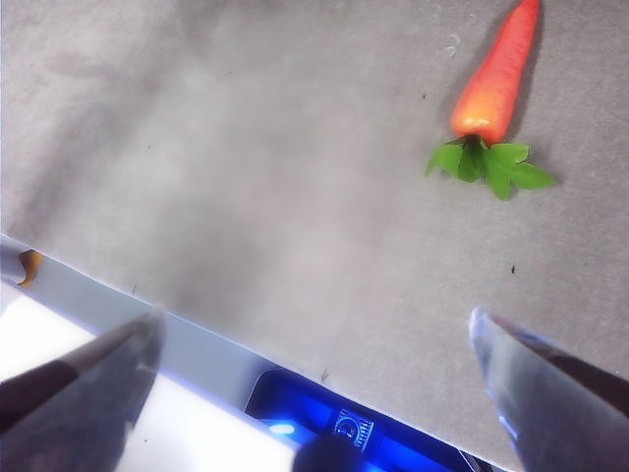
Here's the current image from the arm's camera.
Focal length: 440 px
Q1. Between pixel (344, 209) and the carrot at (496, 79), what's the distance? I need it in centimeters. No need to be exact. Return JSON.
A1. {"estimate_cm": 15}

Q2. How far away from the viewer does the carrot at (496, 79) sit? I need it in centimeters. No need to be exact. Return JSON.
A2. {"estimate_cm": 33}

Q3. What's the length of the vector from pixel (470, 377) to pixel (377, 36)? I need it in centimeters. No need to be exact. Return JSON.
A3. {"estimate_cm": 31}

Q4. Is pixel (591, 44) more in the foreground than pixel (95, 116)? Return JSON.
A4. {"estimate": true}

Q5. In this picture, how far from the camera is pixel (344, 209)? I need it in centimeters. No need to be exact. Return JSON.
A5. {"estimate_cm": 38}

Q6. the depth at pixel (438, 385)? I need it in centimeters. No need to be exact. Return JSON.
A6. {"estimate_cm": 32}

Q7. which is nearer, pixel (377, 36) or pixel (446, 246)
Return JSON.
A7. {"estimate": "pixel (446, 246)"}

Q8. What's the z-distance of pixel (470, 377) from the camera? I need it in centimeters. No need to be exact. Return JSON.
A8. {"estimate_cm": 31}

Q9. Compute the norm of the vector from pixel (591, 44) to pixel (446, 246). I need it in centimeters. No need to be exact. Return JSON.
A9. {"estimate_cm": 19}

